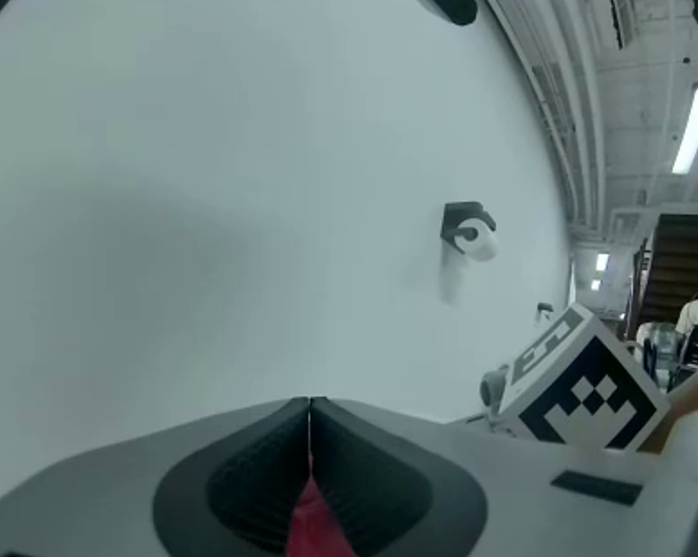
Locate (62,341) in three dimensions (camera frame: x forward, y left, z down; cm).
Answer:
(20.3, 31.5, 7.7)

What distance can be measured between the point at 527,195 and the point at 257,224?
5.502 ft

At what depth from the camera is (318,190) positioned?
43.8cm

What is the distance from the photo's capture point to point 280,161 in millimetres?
382

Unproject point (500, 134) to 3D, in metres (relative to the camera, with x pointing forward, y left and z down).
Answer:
(1.114, -0.714, -0.646)

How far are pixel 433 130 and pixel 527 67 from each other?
1508 millimetres

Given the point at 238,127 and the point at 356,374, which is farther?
the point at 356,374

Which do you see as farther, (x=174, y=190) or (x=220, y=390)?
(x=220, y=390)

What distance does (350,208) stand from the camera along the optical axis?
492mm

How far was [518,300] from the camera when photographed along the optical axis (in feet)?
4.737

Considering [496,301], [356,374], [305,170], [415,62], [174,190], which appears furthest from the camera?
[496,301]

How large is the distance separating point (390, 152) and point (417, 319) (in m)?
0.404

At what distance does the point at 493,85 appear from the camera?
3.532 feet

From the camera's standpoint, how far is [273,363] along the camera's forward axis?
1.331ft

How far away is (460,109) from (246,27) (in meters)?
0.756

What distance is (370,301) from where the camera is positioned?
55.4cm

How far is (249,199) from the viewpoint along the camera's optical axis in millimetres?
354

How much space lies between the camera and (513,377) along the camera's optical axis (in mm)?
150

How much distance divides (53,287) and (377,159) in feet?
1.875

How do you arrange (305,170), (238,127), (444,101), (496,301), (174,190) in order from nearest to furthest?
(174,190)
(238,127)
(305,170)
(444,101)
(496,301)

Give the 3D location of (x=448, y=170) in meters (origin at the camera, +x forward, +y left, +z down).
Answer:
(0.749, -0.292, -0.307)

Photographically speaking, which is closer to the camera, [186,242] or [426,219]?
[186,242]

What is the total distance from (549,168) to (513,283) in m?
1.613
